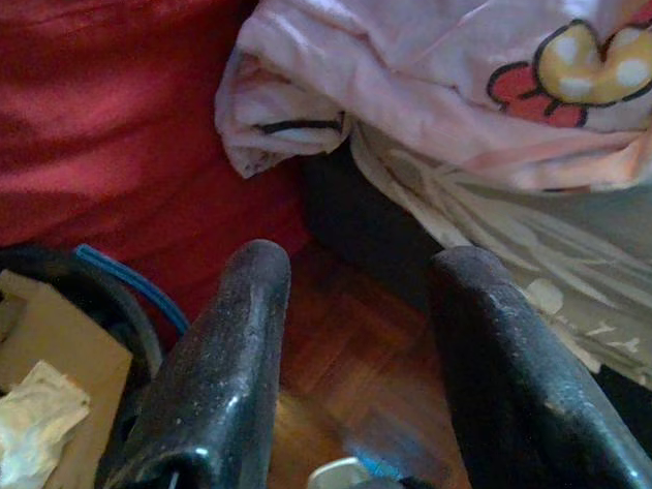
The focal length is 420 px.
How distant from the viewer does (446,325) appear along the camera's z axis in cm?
9.2

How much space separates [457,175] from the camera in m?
0.32

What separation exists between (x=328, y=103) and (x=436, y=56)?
11.6 centimetres

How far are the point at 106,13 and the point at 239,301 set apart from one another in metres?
0.25

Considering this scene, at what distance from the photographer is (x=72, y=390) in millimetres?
384

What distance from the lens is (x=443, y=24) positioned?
0.834 feet

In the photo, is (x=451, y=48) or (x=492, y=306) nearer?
(x=492, y=306)

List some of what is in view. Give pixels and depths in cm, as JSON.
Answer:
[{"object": "wooden floor", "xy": [355, 357], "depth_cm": 58.3}]

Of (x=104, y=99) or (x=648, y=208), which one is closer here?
(x=648, y=208)

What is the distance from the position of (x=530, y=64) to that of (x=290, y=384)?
1.568 ft

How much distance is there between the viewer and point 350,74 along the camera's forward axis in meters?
0.28

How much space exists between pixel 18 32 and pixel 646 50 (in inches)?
12.35

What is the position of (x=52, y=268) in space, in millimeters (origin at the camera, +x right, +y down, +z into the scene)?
(-222, 19, 335)

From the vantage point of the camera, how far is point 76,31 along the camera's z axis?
23.3cm

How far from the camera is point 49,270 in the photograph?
1.105 feet

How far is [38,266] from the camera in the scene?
33.4 centimetres

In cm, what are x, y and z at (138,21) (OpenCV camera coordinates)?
(-11.8, -14.0, 25.9)

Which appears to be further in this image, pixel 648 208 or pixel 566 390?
pixel 648 208
